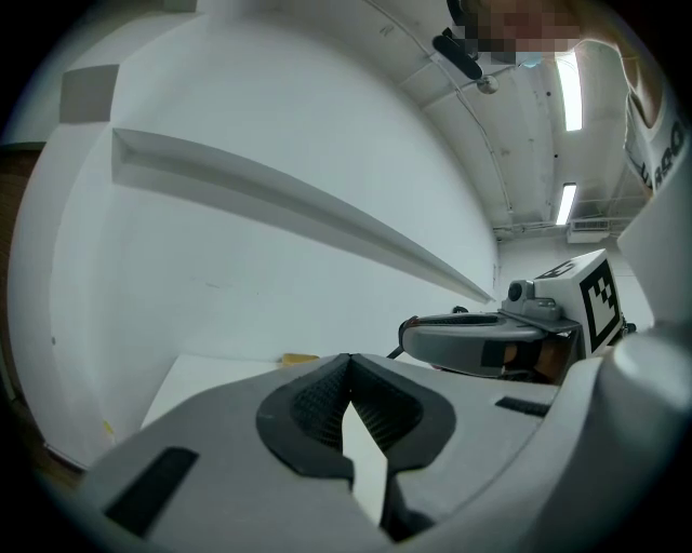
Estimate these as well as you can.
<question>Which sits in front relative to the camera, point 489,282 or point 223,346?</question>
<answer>Point 223,346.</answer>
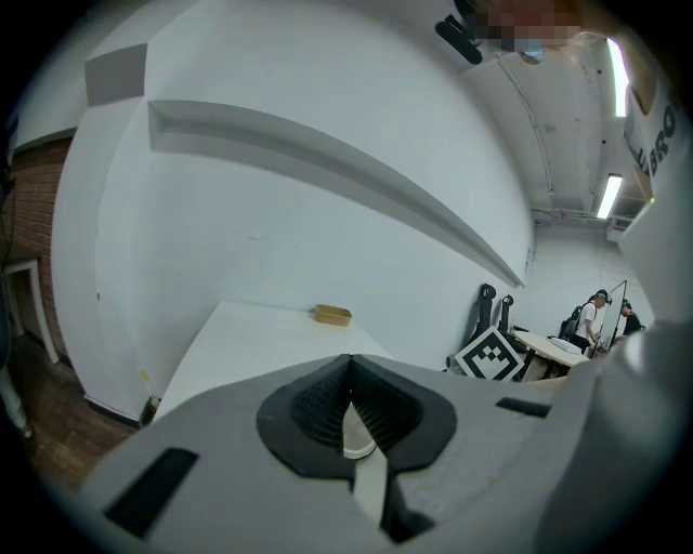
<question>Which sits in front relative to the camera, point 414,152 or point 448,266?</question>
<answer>Point 414,152.</answer>
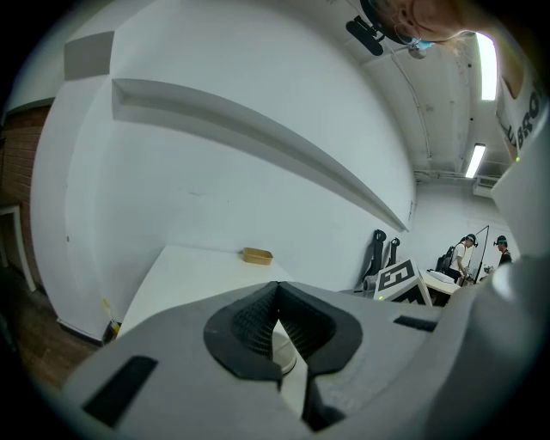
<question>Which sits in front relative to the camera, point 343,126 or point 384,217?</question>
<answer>Point 343,126.</answer>
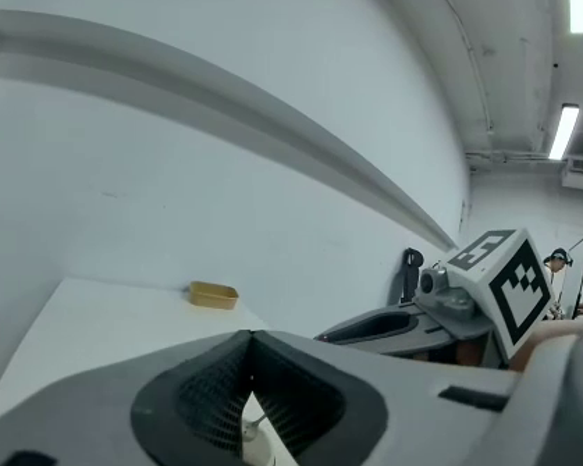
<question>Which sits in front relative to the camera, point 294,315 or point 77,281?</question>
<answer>Point 77,281.</answer>
